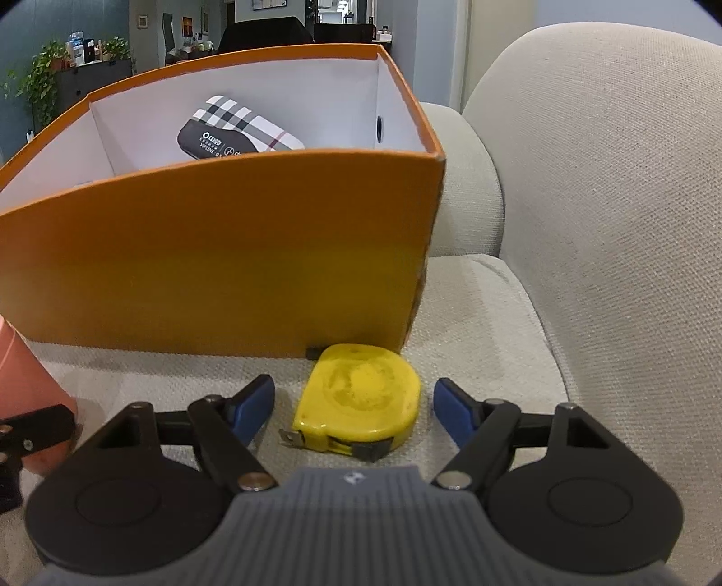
The surface at <407, 289> lies at roughly 134mm from the camera.
From the camera's viewpoint, the farther of the surface at <247, 236> and the surface at <131, 82> is the surface at <131, 82>.
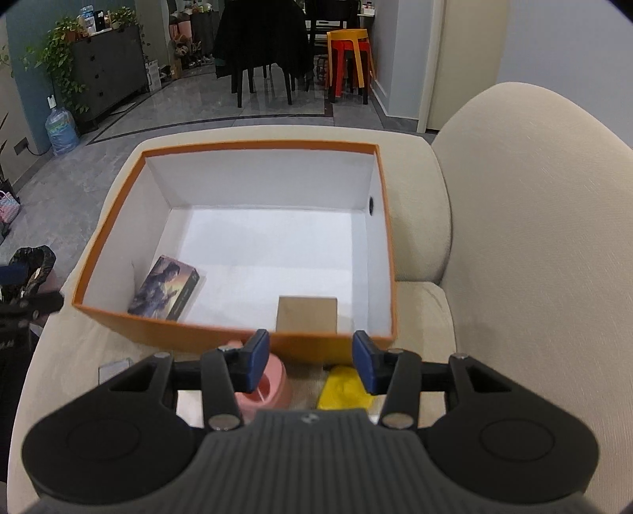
The surface at <86, 353> lies at roughly 286mm from the camera.
From the camera's viewpoint, the farther of the surface at <77, 208> and the surface at <416, 129> is the surface at <416, 129>.
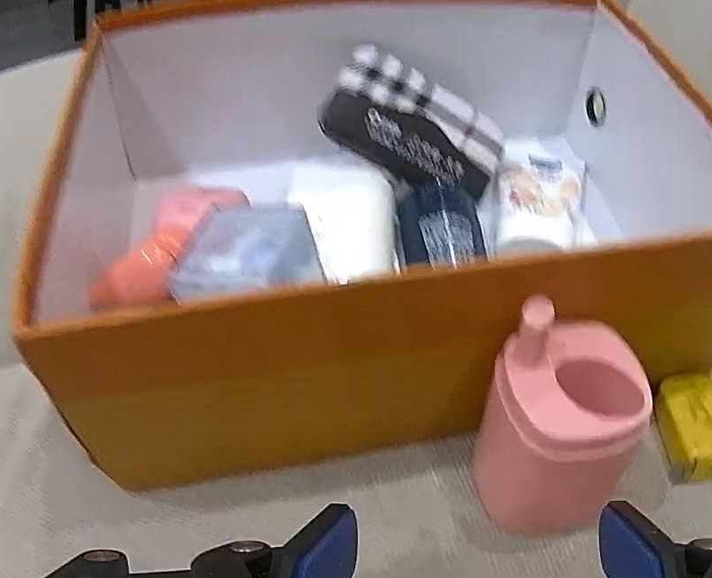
The surface at <468, 142> lies at roughly 365mm from the camera.
From the camera's viewpoint, the farther of the surface at <553, 312> and the surface at <162, 96> is the surface at <162, 96>.
